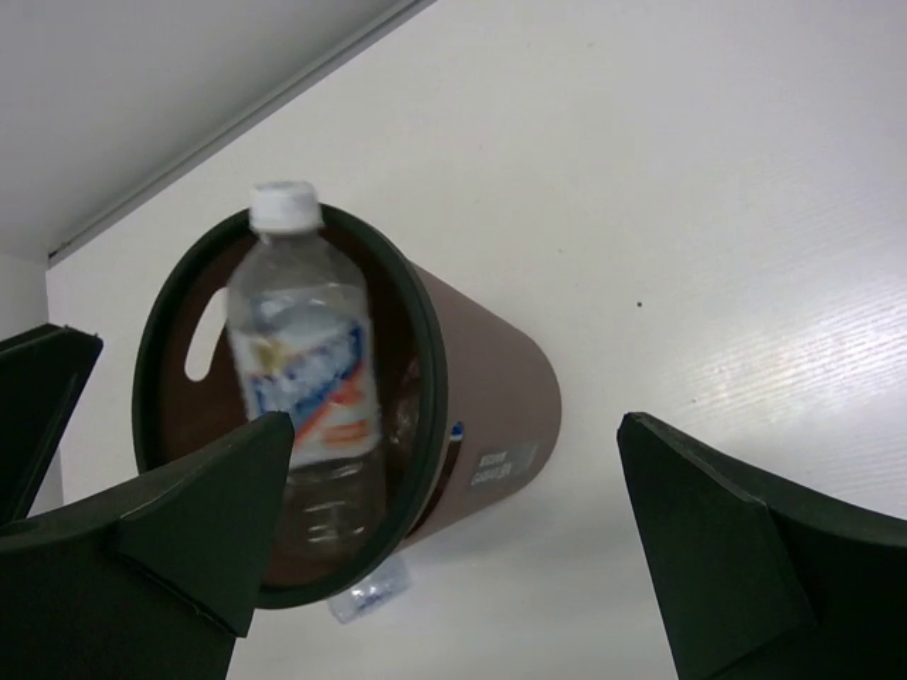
which one closer to camera, the small label at <505, 463> or the bottle at <298, 298>? Tell me briefly.
The bottle is closer.
Figure out whether the bin at <464, 478> or the white cap at <285, 206> is nearer the camera. Tell me briefly.
The white cap is closer to the camera.
How wide does the hand have to open to take the white cap at <285, 206>? Tell me briefly.
Just about 30 mm.
The small label at <505, 463> and the white cap at <285, 206>: distance? Tell me briefly.
Around 198 mm, point to point.
